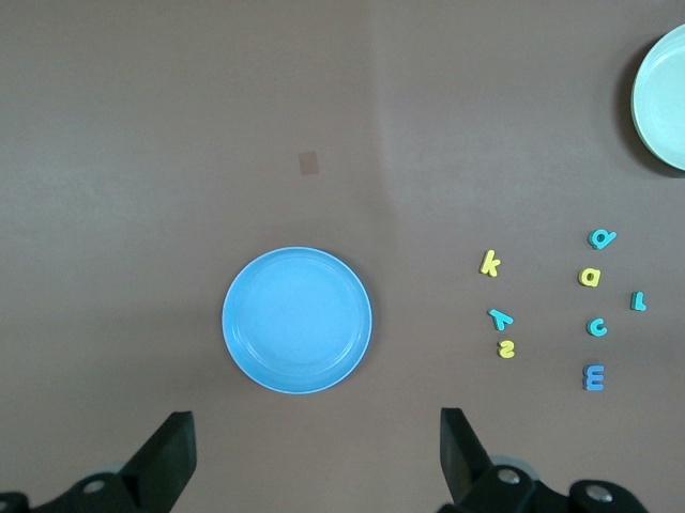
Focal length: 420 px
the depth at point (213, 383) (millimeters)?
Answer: 577
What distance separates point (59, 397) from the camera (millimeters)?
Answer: 575
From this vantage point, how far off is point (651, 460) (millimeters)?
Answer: 596
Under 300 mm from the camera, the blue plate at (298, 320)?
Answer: nope
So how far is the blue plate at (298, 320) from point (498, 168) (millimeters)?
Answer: 343
